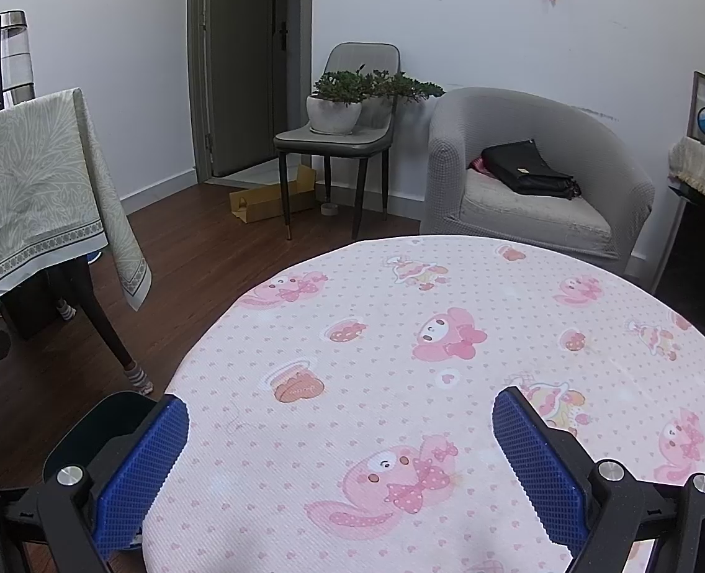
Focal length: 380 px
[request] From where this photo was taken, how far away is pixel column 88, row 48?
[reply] It's about 125.6 cm away.
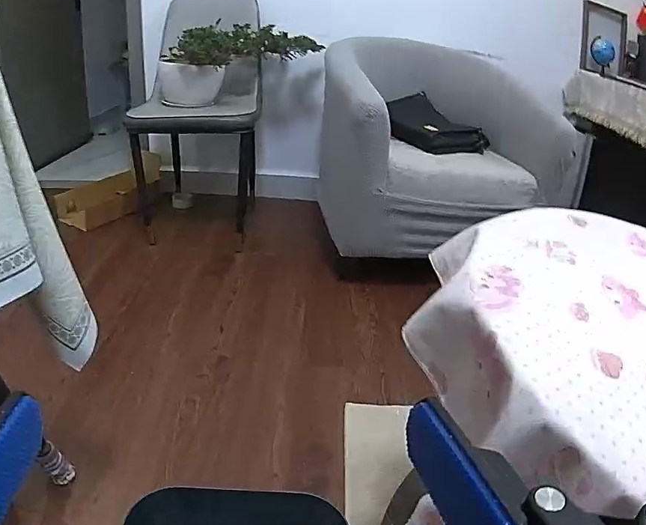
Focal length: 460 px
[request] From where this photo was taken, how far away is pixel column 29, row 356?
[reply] It's about 89.9 cm away.
